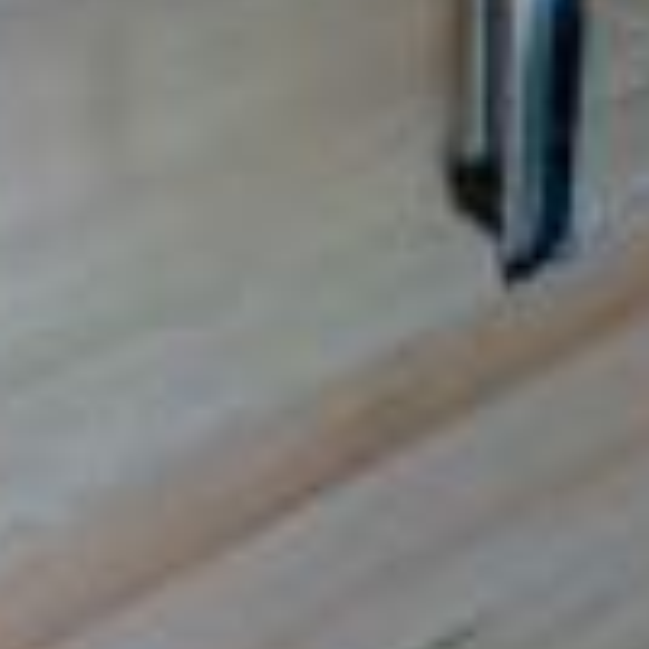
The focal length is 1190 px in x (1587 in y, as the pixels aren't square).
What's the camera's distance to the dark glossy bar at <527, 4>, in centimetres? 36.1 centimetres
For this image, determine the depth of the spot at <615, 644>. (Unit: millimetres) 533 millimetres
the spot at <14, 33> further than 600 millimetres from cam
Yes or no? No
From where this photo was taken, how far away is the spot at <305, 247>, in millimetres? 378 millimetres
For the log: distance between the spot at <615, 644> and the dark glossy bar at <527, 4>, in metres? 0.257 metres
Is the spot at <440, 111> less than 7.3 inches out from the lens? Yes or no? No
